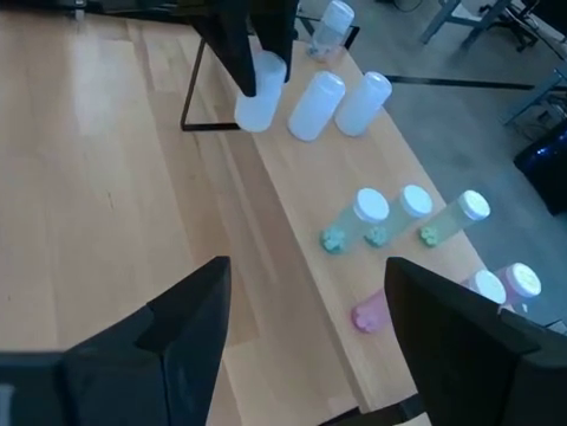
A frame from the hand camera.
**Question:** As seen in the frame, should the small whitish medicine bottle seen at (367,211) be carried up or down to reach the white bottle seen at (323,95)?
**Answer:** up

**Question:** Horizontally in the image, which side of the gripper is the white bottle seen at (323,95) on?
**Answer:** right

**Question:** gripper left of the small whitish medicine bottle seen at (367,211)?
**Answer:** yes

